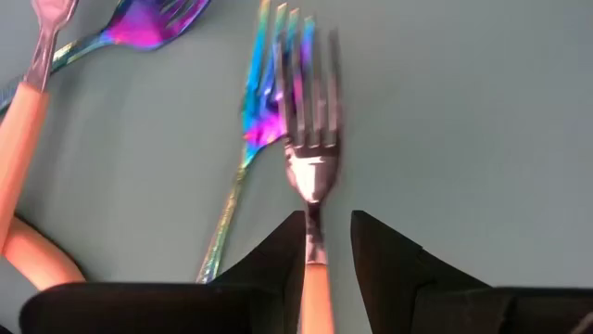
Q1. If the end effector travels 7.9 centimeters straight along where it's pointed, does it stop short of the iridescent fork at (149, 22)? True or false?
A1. False.

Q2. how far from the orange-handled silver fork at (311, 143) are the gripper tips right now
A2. 3.6 centimeters from the fingertips.

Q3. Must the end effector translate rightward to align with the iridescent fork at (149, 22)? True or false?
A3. False.

